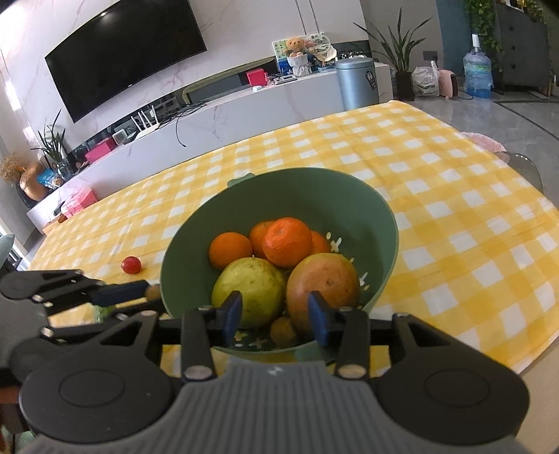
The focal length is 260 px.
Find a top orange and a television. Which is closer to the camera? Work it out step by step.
Top orange: pixel (288, 240), depth: about 21.0 cm
Television: pixel (136, 38), depth: about 121.3 cm
Comparison: 21.0 < 121.3
Closer: top orange
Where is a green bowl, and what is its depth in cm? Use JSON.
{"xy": [338, 205], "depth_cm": 25.6}
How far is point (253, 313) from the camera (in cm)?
20.3
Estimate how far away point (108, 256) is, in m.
0.405
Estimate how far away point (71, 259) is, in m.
0.446
